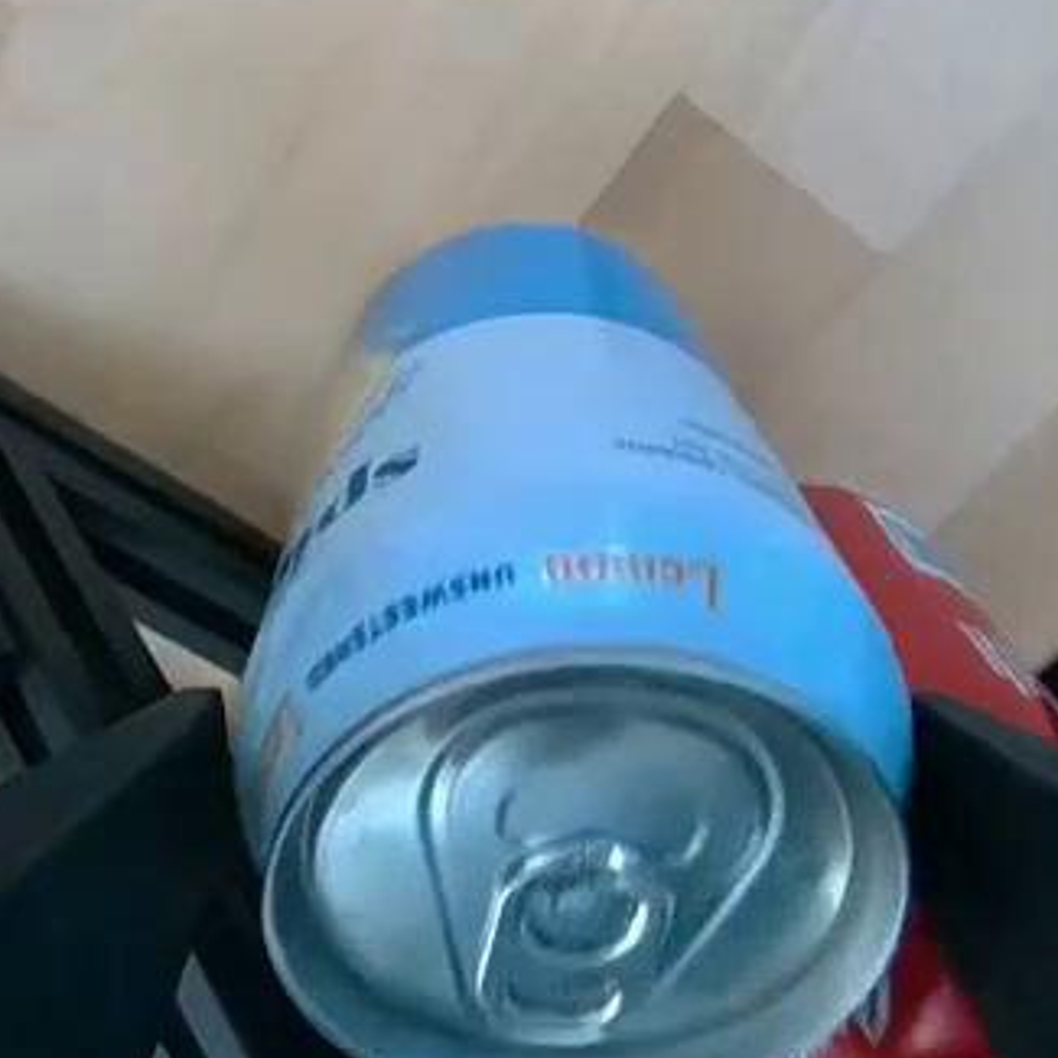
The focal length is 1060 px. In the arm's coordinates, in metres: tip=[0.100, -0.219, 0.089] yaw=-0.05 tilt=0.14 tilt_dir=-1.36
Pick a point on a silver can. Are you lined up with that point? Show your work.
Silver can: at (564, 773)
Spot straight below the gripper: (523, 733)
Gap right in the picture ≈ 0.000 m
Gap up in the picture ≈ 0.014 m (measured in the arm's xy plane; from this camera angle, the point appears below the landing spot)
Picture right, in the arm's axes = (cos(yaw), sin(yaw)) = (cos(-0.05), sin(-0.05)) = (0.999, -0.050)
Picture up, in the arm's axes = (-sin(yaw), cos(yaw)) = (0.050, 0.999)
Move = gap right × picture right + gap up × picture up = 0.000 × (0.999, -0.050) + 0.014 × (0.050, 0.999) = (0.001, 0.014) m
New position = tip + move = (0.100, -0.219) + (0.001, 0.014) = (0.101, -0.205) m
Distance to move = √(0.001² + 0.014²) = 0.014 m
Lined up (within 0.02 m)? 0.014 < 0.02, so yes
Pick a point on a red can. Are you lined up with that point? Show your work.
Red can: at (935, 652)
Spot straight below the gripper: (523, 733)
Gap right in the picture ≈ 0.061 m
Gap up in the picture ≈ -0.011 m (measured in the arm's xy plane; from this camera angle, the point appears above the landing spot)
Picture right, in the arm's axes = (cos(yaw), sin(yaw)) = (cos(-0.05), sin(-0.05)) = (0.999, -0.050)
Picture up, in the arm's axes = (-sin(yaw), cos(yaw)) = (0.050, 0.999)
Move = gap right × picture right + gap up × picture up = 0.061 × (0.999, -0.050) + (-0.011) × (0.050, 0.999) = (0.060, -0.014) m
New position = tip + move = (0.100, -0.219) + (0.060, -0.014) = (0.160, -0.233) m
Distance to move = √(0.060² + (-0.014)²) = 0.062 m
Lined up (within 0.02 m)? 0.062 ≥ 0.02, so no
